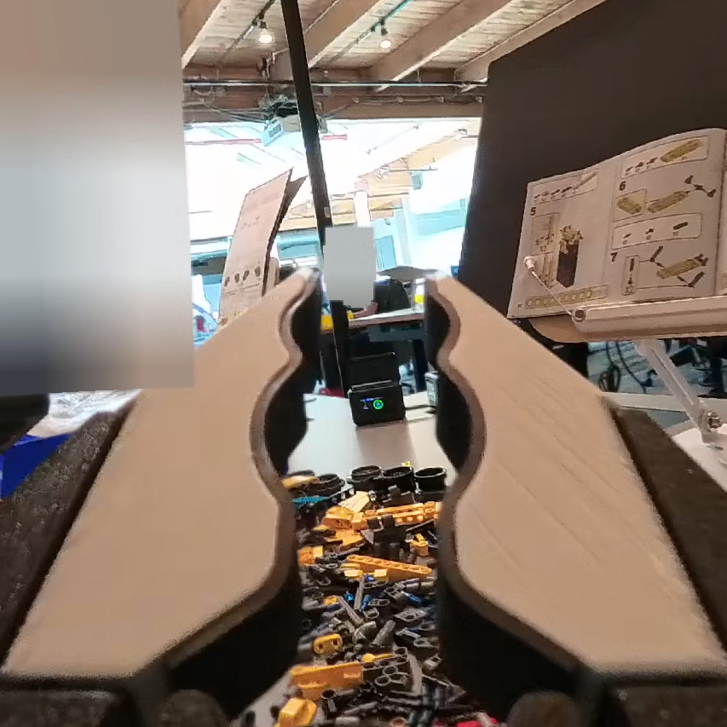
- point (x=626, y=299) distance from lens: 50.4 centimetres
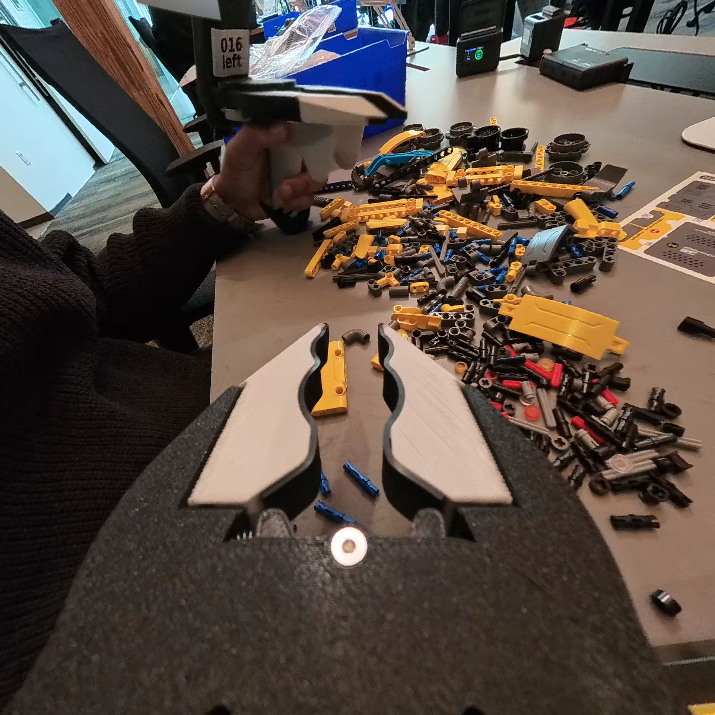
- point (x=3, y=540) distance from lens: 14.1 centimetres
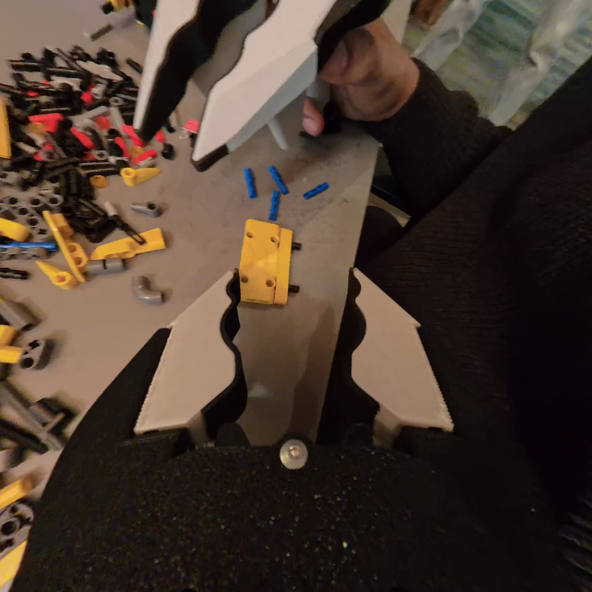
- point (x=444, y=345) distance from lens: 16.3 centimetres
